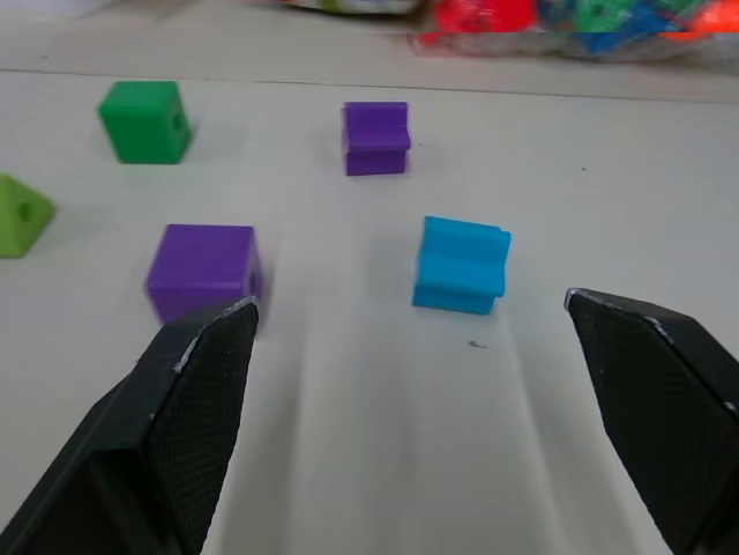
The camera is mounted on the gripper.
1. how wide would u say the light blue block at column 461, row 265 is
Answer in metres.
0.031 metres
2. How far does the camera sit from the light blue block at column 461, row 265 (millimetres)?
161 millimetres
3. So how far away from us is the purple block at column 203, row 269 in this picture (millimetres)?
141 millimetres
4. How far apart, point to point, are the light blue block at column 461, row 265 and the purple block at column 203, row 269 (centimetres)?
8.7 centimetres
